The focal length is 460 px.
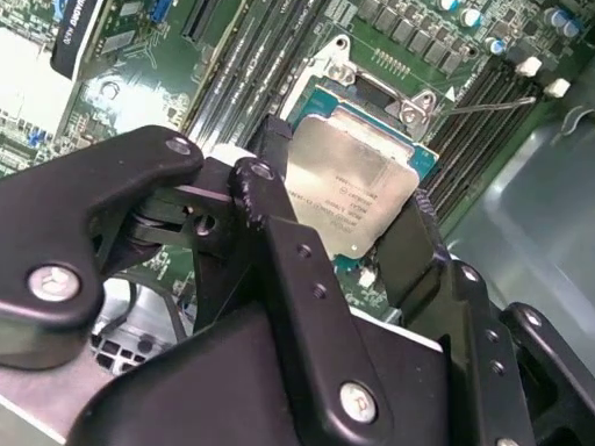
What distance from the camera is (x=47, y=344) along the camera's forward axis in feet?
0.195

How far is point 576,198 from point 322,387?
19.9cm

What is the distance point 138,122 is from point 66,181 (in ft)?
0.616

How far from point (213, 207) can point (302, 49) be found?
15.7 cm

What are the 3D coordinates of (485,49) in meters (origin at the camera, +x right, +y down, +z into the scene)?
(0.099, -0.092, 0.235)

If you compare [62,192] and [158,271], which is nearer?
[62,192]

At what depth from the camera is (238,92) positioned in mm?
244

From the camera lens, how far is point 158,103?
249 millimetres

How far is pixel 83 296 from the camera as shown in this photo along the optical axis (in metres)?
0.063

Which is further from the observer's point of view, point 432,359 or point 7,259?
point 432,359

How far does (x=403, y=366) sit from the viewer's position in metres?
0.086

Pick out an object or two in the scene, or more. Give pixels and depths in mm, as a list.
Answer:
- cpu [352, 188]: 146 mm

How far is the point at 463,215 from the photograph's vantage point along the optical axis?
280 millimetres

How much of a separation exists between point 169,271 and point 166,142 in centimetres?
20.9

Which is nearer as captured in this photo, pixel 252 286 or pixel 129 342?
pixel 252 286

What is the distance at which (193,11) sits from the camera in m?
0.225

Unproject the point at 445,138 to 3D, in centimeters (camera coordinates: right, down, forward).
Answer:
(8.4, -4.8, 25.6)

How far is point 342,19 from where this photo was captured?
0.228 m
